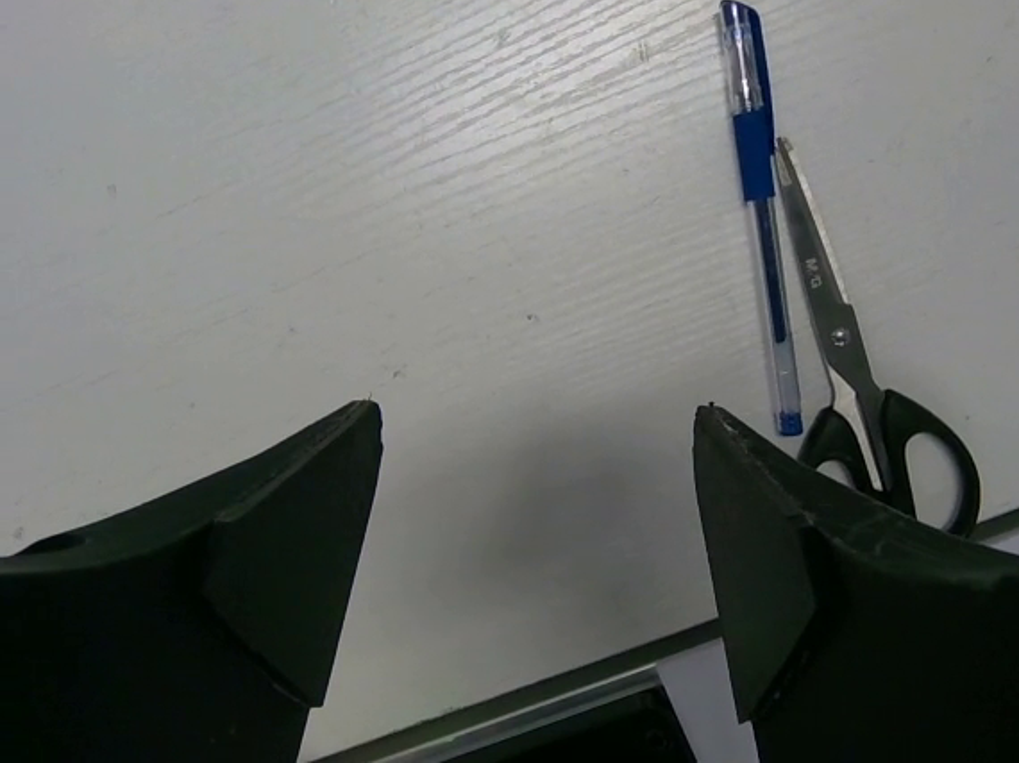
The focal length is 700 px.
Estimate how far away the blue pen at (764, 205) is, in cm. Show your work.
Actual span ≈ 14.8 cm
Endpoints: (738, 2), (794, 435)
Apparent span = √((794 − 738)² + (435 − 2)²) = 437 px
Distance = focal length × actual span ÷ apparent span = 700 × 14.8 ÷ 437 = 23.7 cm
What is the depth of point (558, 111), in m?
0.241
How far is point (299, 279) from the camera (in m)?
0.254
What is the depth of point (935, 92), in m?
0.233
